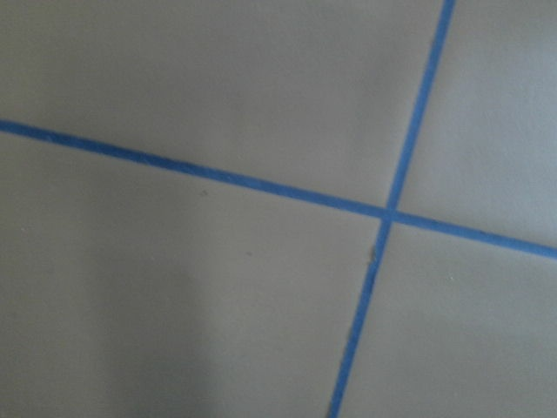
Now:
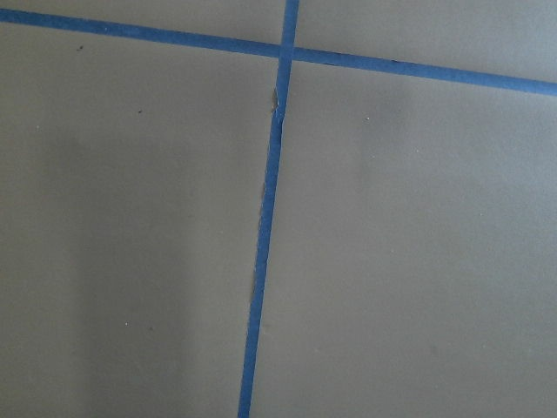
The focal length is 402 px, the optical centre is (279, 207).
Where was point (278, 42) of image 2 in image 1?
[383, 205]
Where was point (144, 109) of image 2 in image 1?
[254, 252]
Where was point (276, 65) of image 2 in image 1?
[378, 225]
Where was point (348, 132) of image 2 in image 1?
[432, 289]
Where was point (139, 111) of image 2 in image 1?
[249, 253]
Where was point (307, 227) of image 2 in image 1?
[384, 367]
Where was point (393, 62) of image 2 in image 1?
[481, 232]
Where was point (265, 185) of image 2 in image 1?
[352, 327]
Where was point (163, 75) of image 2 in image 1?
[275, 224]
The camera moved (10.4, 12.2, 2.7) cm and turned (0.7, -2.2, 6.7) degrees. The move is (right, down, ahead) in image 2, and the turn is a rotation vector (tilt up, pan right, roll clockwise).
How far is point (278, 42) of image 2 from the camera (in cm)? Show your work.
In image 1: (383, 205)
Lens distortion: small
With the camera's turn undone = (383, 205) rotated by (-0.7, 2.2, -6.7) degrees = (399, 197)
Shift in y = 197 - 42 = 155 px
Pixels from centre = 197 - 207 = -10 px
Depth = (focal length * move down - pixels from centre * move ahead) / shift = (402 * 12.2 - (-10) * 2.7) / 155 = (4904.4 - (-27)) / 155 = 4931.4 / 155 = 31.8 cm
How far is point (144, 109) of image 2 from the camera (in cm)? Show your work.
In image 1: (254, 252)
Lens distortion: small
With the camera's turn undone = (254, 252) rotated by (-0.7, 2.2, -6.7) degrees = (275, 259)
Shift in y = 259 - 109 = 150 px
Pixels from centre = 259 - 207 = 52 px
Depth = (focal length * move down - pixels from centre * move ahead) / shift = (402 * 12.2 - 52 * 2.7) / 150 = (4904.4 - 140.4) / 150 = 4764 / 150 = 31.8 cm
